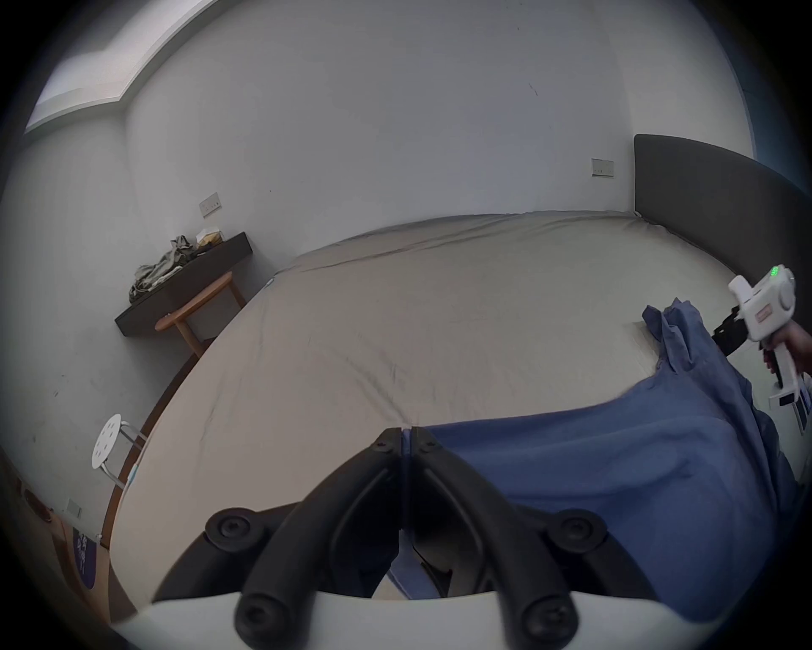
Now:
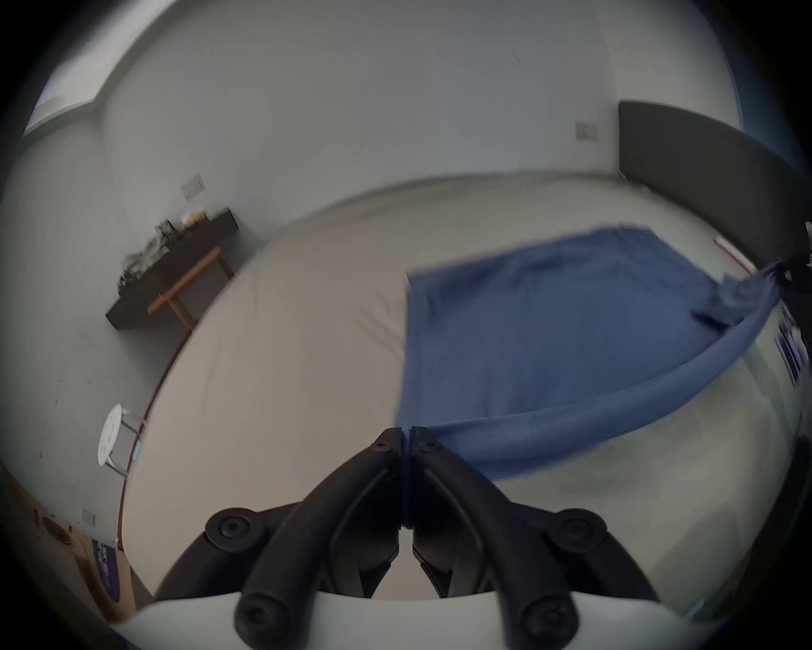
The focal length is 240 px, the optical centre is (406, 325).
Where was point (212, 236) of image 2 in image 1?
[225, 259]
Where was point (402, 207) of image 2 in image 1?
[417, 250]
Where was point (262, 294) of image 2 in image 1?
[268, 334]
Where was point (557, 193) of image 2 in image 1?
[576, 237]
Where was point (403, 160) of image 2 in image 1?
[420, 197]
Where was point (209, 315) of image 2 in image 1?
[214, 346]
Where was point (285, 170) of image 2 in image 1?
[302, 200]
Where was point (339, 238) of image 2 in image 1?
[351, 280]
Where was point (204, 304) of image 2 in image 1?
[214, 325]
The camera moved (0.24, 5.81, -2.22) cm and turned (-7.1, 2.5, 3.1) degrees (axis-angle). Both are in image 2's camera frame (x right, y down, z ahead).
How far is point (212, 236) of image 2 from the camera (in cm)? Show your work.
In image 1: (225, 259)
Lens distortion: too large to triangulate
Estimated depth ≈ 90.1 cm
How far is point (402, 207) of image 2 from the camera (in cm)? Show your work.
In image 1: (417, 250)
Lens distortion: too large to triangulate
Estimated depth ≈ 78.5 cm
